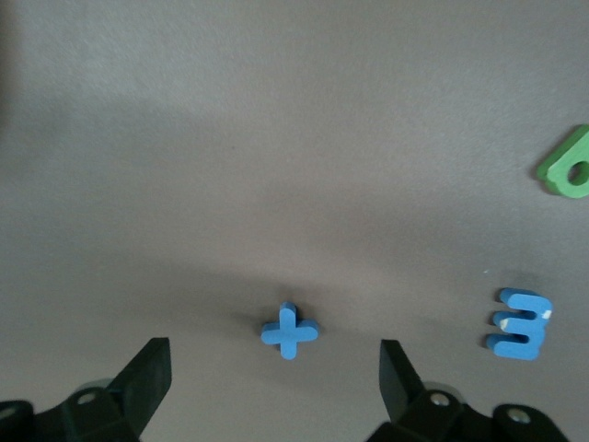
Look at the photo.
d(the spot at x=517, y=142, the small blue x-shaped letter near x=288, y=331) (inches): 5.8
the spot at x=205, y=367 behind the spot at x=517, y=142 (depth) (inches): 1.2
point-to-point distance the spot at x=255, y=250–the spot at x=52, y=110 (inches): 4.7
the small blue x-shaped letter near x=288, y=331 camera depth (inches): 7.4
